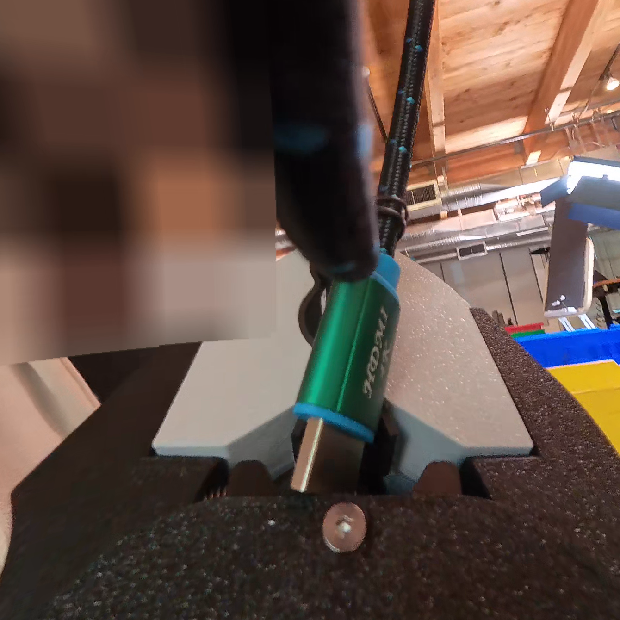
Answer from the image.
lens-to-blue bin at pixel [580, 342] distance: 703mm.
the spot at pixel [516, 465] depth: 61mm.
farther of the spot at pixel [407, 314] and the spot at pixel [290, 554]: The spot at pixel [407, 314].
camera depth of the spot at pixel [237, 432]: 70mm.
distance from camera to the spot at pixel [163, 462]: 68mm.
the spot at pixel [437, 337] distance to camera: 84mm.
